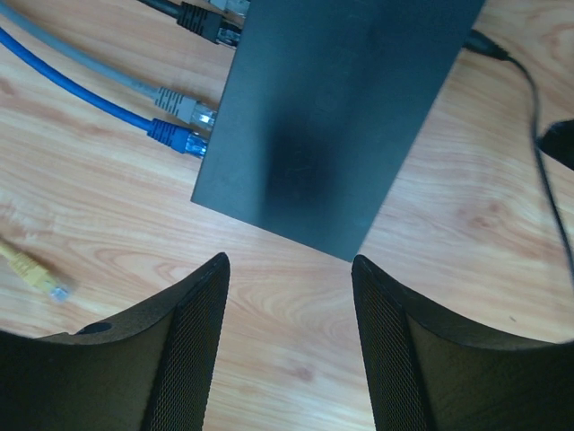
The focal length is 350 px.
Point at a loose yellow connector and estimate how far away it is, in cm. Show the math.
Pixel: (36, 277)
Opposite edges: (24, 281), (38, 262)
Span in the image = sqrt((38 - 24)^2 + (281 - 262)^2) = 24 px
Real span ≈ 1.5 cm
Depth = focal length * real span / span in the image = 350 * 1.5 / 24 = 21.9 cm
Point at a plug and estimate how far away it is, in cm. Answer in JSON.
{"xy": [480, 42], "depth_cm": 16.7}
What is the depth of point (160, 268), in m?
0.239
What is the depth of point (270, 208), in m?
0.193
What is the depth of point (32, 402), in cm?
4.2
